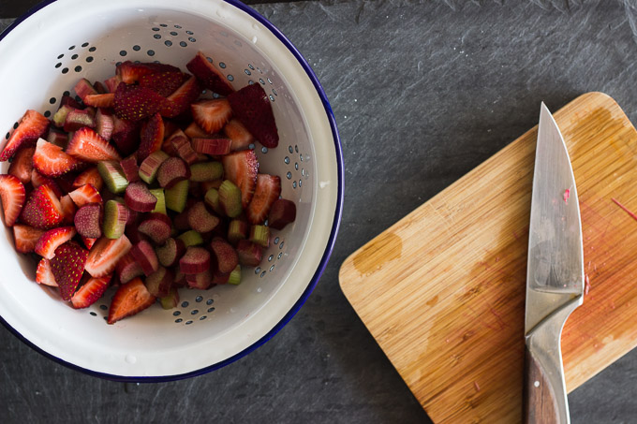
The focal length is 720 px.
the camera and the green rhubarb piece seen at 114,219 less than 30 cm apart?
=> Nope.
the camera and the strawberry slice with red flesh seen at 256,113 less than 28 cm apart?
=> Nope.
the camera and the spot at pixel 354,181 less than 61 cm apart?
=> Yep.
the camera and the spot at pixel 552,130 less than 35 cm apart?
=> Nope.
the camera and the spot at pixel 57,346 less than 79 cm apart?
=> Yep.
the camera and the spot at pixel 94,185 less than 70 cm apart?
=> Yep.
